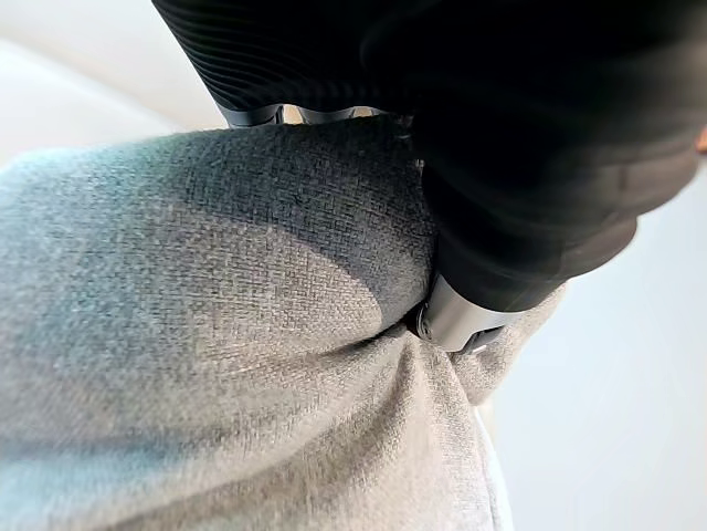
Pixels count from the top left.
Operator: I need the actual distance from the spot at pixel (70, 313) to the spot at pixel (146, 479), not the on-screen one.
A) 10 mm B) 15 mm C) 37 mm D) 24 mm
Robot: C)
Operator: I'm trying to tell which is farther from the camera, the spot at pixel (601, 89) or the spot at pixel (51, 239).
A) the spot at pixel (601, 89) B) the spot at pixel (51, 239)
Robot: B)
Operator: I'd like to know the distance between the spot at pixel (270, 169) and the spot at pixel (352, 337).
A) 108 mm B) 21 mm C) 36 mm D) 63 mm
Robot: C)
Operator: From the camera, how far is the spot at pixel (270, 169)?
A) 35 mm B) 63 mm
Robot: B)
